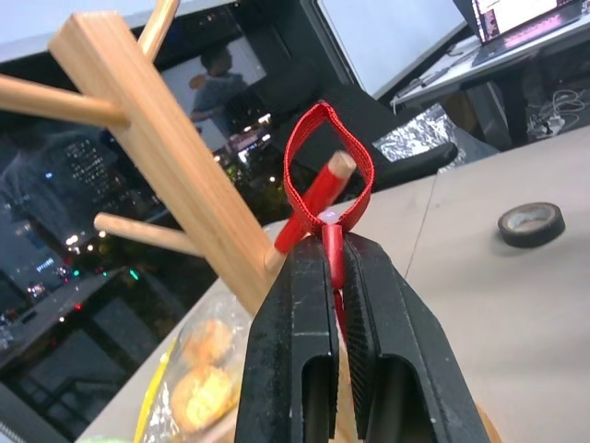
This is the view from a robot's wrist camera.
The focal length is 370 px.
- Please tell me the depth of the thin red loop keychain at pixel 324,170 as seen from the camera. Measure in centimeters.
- about 11.8 cm
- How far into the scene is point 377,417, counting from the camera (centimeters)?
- about 6.6 cm
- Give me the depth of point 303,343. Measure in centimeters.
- about 6.1 cm
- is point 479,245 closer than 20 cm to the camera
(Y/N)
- N
